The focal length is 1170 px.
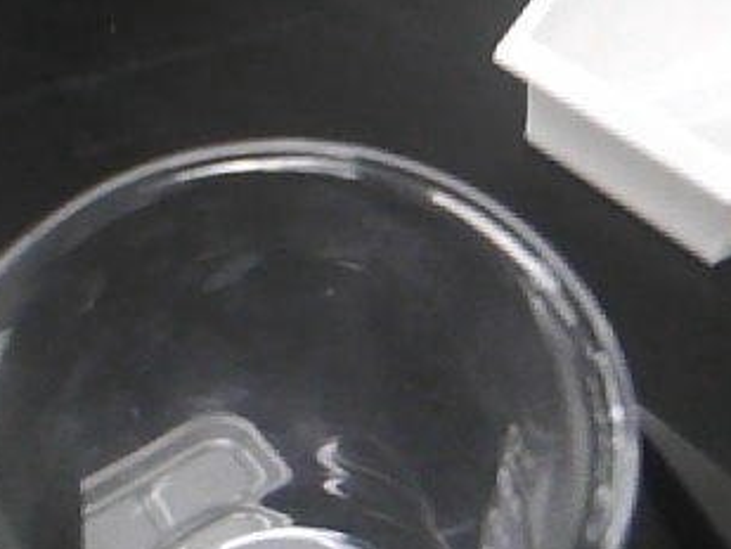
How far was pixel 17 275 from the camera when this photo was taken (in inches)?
4.31

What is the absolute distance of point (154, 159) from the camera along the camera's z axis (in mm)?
603

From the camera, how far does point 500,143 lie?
656 mm

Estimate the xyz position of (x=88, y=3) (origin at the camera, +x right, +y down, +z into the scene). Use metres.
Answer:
(-0.183, -0.179, 0.759)

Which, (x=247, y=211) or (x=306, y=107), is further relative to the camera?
(x=306, y=107)

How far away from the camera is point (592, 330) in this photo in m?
0.109

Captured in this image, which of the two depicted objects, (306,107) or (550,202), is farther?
(306,107)

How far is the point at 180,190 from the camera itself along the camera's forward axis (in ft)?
0.370

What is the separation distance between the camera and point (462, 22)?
0.772 meters

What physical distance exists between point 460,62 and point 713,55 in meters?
0.147

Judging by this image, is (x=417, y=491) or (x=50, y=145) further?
(x=50, y=145)

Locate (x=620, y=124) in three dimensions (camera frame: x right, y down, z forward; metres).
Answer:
(0.121, -0.072, 0.565)

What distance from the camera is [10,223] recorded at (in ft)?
1.861

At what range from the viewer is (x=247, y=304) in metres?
0.118

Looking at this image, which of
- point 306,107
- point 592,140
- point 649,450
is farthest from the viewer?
point 306,107

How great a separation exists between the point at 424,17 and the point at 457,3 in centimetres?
3.2

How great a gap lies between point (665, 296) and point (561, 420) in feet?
1.532

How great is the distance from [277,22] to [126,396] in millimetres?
664

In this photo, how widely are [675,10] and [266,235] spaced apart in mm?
574

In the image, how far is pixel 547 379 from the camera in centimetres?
11.1

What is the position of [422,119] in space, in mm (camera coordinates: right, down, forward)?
(33, -89, 673)

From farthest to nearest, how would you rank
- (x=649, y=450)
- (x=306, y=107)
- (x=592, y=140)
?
(x=306, y=107) → (x=592, y=140) → (x=649, y=450)
